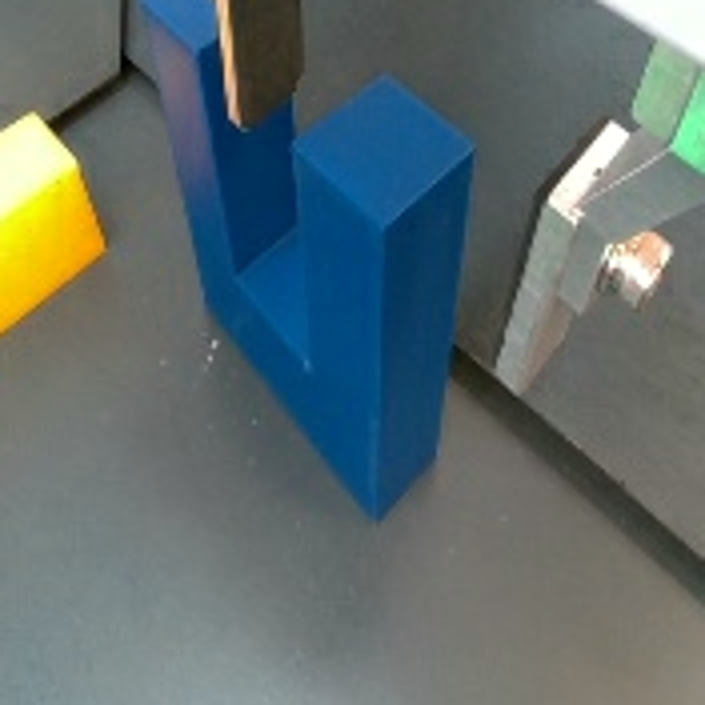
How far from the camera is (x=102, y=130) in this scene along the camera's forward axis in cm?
31.0

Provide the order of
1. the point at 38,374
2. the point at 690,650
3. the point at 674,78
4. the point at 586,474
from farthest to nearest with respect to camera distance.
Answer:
the point at 38,374 > the point at 586,474 > the point at 690,650 > the point at 674,78

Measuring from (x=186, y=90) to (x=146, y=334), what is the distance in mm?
94

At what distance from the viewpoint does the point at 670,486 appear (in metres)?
0.196

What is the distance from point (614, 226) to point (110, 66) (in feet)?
0.952

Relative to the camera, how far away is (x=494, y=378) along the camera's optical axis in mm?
236

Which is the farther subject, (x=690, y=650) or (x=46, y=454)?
(x=46, y=454)

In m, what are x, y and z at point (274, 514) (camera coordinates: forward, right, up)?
(0.210, -0.026, -0.041)

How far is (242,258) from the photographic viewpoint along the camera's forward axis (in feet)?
0.691

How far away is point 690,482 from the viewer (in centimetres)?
19.4

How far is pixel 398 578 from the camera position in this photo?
20.0 centimetres

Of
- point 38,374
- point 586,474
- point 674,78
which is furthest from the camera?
point 38,374

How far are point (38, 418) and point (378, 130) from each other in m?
0.158

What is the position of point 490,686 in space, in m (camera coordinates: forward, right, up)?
(0.184, 0.040, -0.073)

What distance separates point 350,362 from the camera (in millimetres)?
169

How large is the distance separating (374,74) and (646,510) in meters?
0.158

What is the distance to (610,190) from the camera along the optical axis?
0.099 meters

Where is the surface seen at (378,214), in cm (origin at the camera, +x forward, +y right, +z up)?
(13.2, 0.5, 2.2)

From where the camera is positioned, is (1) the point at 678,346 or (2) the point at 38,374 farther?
(2) the point at 38,374

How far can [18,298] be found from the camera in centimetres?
24.6

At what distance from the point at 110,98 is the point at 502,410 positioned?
9.19 inches

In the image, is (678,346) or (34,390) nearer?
(678,346)

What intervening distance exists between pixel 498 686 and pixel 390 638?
0.033 m
